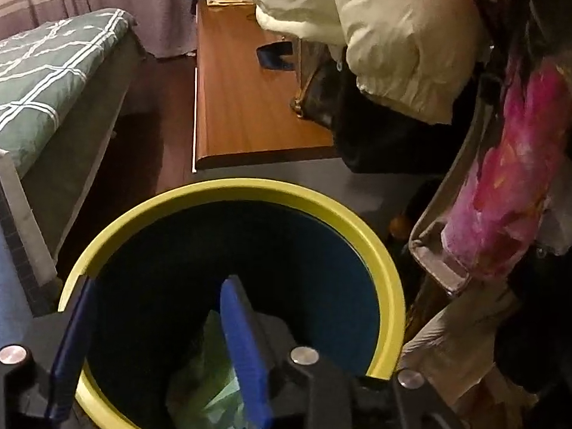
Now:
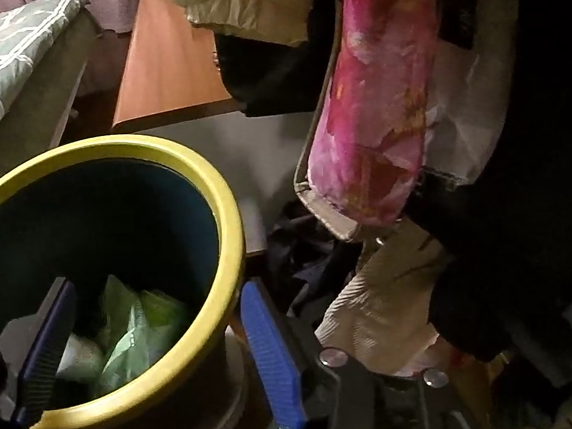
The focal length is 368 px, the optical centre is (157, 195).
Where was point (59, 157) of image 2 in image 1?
[202, 193]
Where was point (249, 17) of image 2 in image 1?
[421, 100]
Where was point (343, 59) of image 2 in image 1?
[509, 160]
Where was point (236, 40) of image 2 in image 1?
[361, 103]
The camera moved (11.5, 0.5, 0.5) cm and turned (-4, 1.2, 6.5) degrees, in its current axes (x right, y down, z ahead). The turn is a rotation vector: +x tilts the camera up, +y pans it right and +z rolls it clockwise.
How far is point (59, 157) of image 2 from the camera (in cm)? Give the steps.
In image 1: (202, 193)
Lens distortion: small
Without the rotation = (202, 193) rotated by (4, -1.2, -6.5) degrees = (192, 163)
Shift in x = 192 - 59 = 133 px
Pixels from centre = 192 - 157 = 35 px
Depth = (focal length * move right - pixels from centre * move ahead) / shift = (368 * 11.5 - 35 * 0.5) / 133 = (4232 - 17.5) / 133 = 4214.5 / 133 = 31.7 cm
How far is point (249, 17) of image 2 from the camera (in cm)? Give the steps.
In image 1: (421, 100)
Lens distortion: too large to triangulate
Estimated depth: about 19.4 cm
